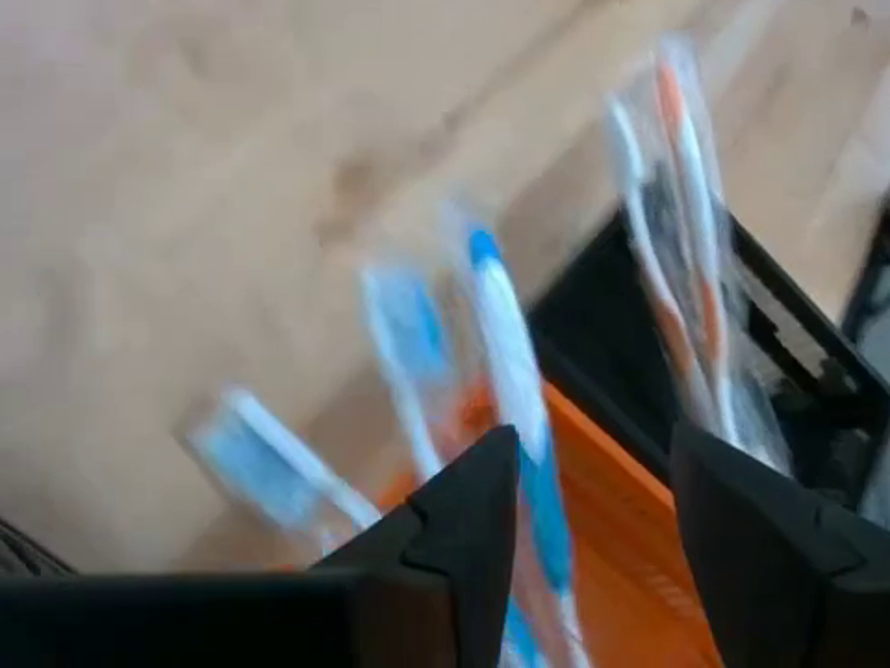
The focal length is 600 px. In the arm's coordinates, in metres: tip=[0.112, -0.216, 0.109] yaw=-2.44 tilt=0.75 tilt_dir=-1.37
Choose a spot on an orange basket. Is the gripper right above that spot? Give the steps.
Orange basket: at (627, 555)
Spot straight below the gripper: (422, 482)
Error right in the image ≈ 0.074 m
Error up in the image ≈ -0.025 m
Image right, in the arm's axes = (cos(yaw), sin(yaw)) = (cos(-2.44), sin(-2.44)) = (-0.764, -0.645)
Image up, in the arm's axes = (-sin(yaw), cos(yaw)) = (0.645, -0.764)
Move = error right * image right + error up * image up = 0.074 * (-0.764, -0.645) + (-0.025) * (0.645, -0.764) = (-0.073, -0.029) m
New position = tip + move = (0.112, -0.216) + (-0.073, -0.029) = (0.039, -0.245) m
Distance to move = sqrt((-0.073)^2 + (-0.029)^2) = 0.079 m
Lined up (within 0.02 m)? 0.079 >= 0.02, so no
